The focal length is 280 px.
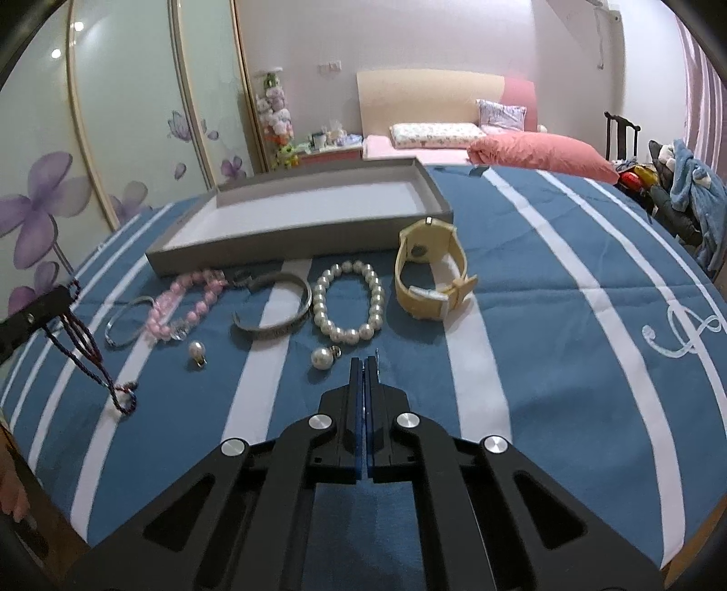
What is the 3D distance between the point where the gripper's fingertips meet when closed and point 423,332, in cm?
6.1

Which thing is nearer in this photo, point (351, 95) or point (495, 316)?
point (495, 316)

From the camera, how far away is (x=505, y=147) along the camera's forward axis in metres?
0.964

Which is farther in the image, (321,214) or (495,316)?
(321,214)

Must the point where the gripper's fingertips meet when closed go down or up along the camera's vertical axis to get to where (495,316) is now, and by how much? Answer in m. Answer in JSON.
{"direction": "up", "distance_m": 0.022}

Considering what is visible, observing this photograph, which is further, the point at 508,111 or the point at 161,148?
the point at 508,111

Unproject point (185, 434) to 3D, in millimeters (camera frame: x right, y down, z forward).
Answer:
(-109, 85, 131)

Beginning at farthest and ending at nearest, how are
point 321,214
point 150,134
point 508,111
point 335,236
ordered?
point 508,111, point 150,134, point 321,214, point 335,236

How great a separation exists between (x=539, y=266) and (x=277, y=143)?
2.188 m

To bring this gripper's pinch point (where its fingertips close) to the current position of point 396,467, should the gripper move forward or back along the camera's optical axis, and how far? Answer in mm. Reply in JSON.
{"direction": "back", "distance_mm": 65}

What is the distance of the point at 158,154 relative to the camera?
0.955 metres

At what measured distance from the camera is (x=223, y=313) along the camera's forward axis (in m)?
0.211

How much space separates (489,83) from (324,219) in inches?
88.81

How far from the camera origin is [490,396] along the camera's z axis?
5.35 inches

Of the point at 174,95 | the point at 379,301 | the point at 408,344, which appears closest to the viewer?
the point at 408,344

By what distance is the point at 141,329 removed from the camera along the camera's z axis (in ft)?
0.670

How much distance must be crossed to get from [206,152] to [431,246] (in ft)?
5.481

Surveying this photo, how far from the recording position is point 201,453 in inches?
4.83

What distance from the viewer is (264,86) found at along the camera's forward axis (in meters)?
1.591

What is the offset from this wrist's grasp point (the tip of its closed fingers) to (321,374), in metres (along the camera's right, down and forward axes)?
(-0.026, 0.010, 0.031)

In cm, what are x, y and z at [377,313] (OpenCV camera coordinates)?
(0.9, 1.2, 18.6)

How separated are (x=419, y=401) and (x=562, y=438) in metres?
0.086

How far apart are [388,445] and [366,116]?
2267mm

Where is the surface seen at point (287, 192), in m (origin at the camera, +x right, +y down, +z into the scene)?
(-0.114, -0.154, 0.392)

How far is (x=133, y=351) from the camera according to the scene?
0.607 ft

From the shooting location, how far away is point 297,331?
188 millimetres

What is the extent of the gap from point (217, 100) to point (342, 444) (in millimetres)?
2069
